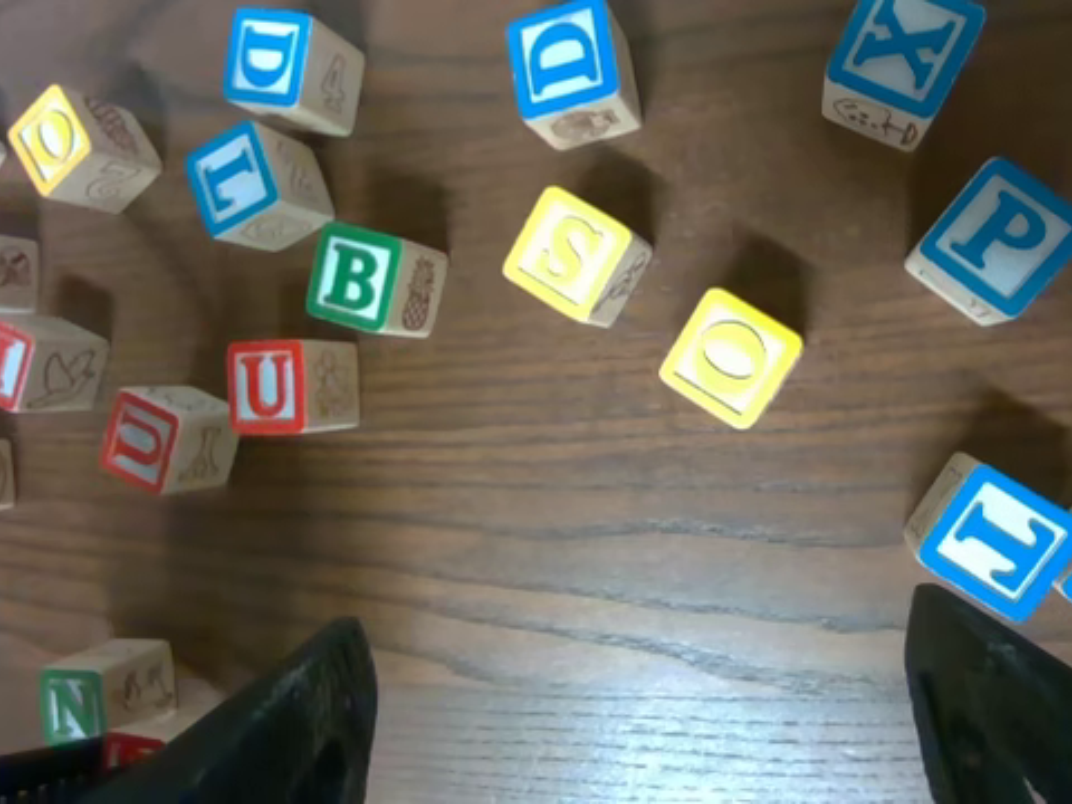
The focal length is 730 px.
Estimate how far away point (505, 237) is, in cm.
24.4
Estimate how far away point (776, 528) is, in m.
0.224
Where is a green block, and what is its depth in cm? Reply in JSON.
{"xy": [360, 253], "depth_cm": 22.5}
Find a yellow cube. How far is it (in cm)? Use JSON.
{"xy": [738, 349], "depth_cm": 19.5}
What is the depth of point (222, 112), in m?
0.273
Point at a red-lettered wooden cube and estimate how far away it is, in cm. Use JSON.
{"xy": [291, 376], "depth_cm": 23.3}
